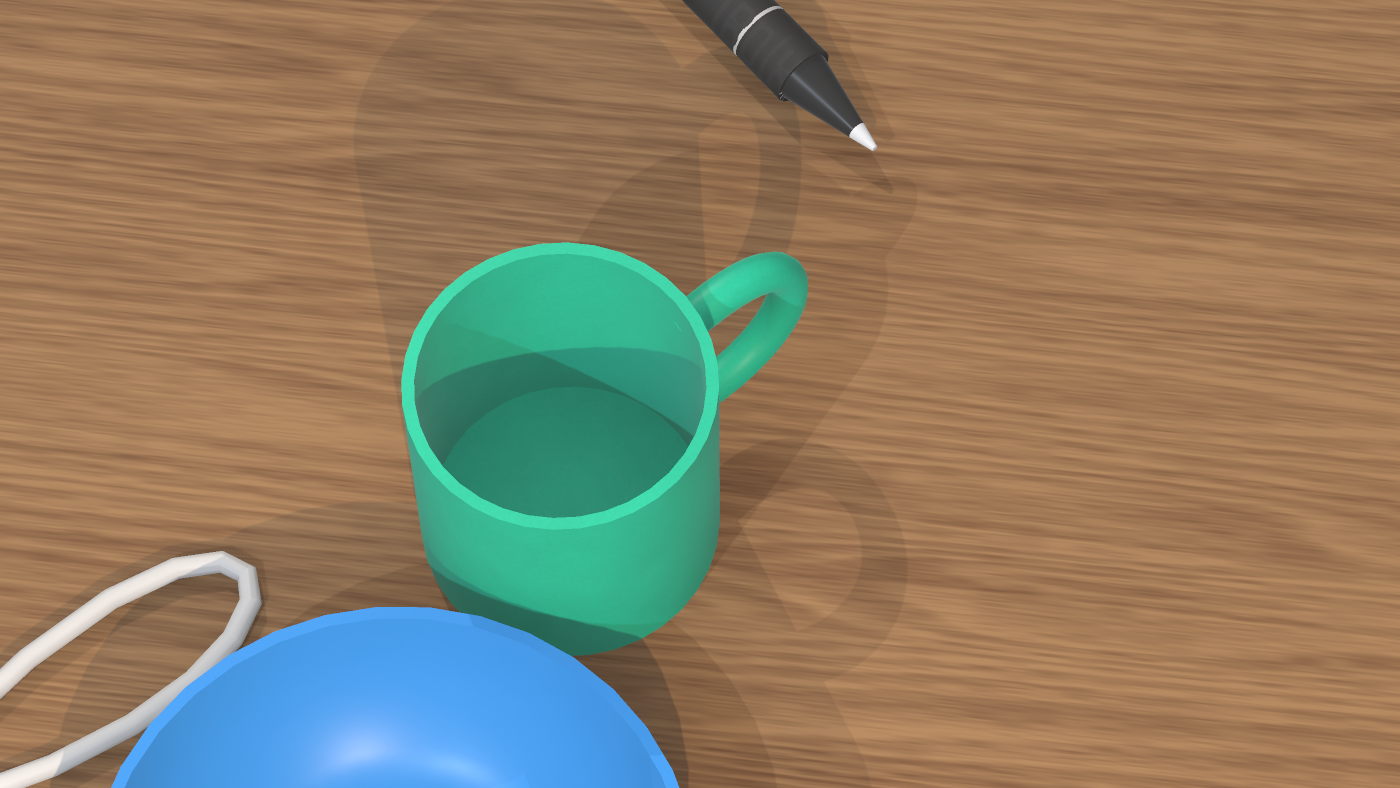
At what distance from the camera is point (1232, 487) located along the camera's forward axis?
117.8 centimetres

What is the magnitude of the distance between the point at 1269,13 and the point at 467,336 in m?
0.24

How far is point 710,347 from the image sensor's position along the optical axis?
1.11 metres

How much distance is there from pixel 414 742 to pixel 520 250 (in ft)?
0.40

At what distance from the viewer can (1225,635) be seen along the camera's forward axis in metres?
1.16

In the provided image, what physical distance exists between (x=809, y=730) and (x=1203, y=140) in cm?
19.4

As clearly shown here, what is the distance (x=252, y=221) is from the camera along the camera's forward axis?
1211mm

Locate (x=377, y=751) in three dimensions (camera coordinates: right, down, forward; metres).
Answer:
(-0.078, 0.087, 1.139)

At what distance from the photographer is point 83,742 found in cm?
114.4

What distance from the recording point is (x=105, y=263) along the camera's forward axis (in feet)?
3.96

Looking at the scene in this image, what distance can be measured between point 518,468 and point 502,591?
0.06m

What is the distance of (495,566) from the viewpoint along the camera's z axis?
1.12 metres

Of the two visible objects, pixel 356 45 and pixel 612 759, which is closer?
pixel 612 759

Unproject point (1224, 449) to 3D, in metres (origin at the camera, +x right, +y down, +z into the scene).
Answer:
(0.132, 0.014, 1.182)

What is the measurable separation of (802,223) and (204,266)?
0.506 ft

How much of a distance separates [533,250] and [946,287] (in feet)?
0.43

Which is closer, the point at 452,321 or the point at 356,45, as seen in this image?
the point at 452,321

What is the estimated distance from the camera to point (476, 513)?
3.588 ft

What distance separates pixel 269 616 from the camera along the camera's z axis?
1164 millimetres

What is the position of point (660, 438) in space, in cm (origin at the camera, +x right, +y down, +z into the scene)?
(-1.0, 1.1, 118.0)
